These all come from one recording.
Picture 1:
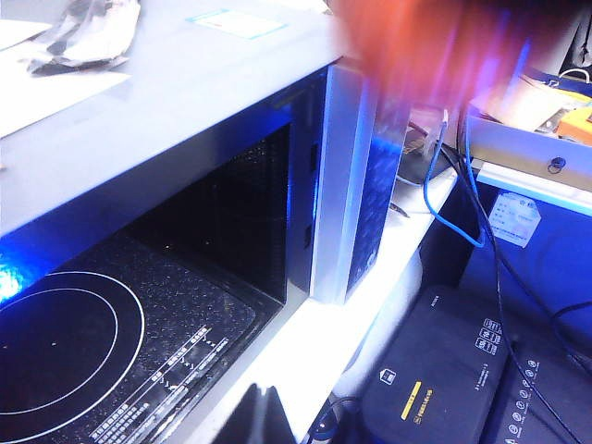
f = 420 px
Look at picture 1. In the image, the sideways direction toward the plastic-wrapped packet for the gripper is left.
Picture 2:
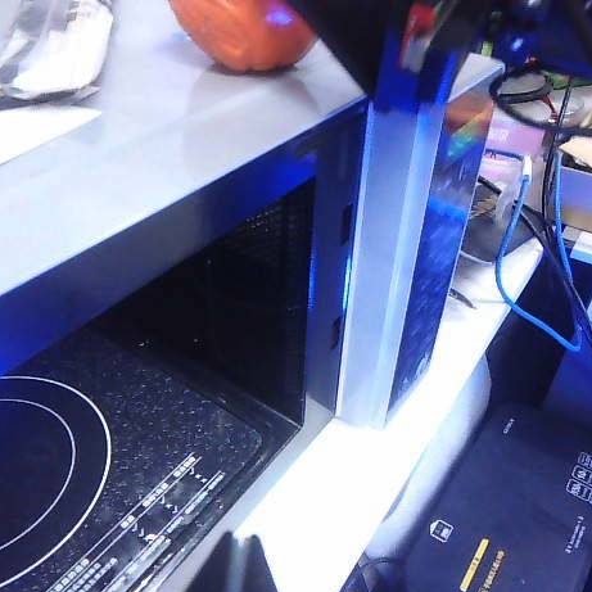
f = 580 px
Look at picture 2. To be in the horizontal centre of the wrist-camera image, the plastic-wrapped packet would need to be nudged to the right.
